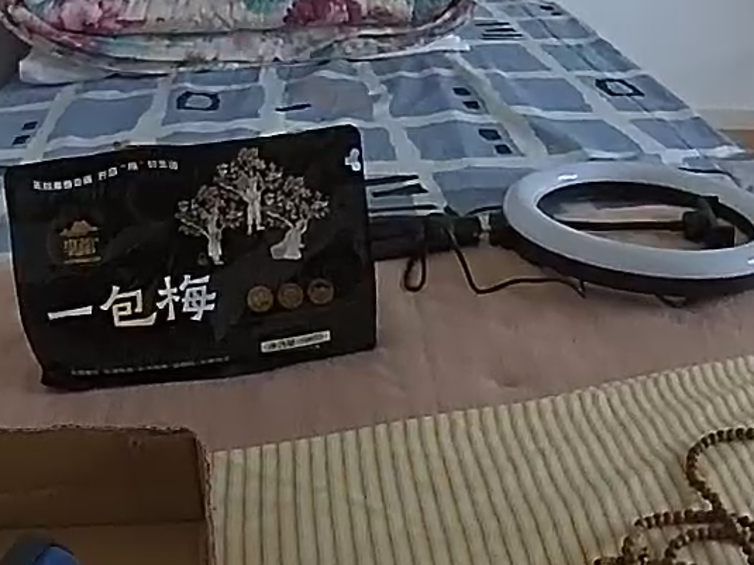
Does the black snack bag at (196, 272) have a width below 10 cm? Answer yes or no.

no

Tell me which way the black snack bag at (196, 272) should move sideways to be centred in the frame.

right

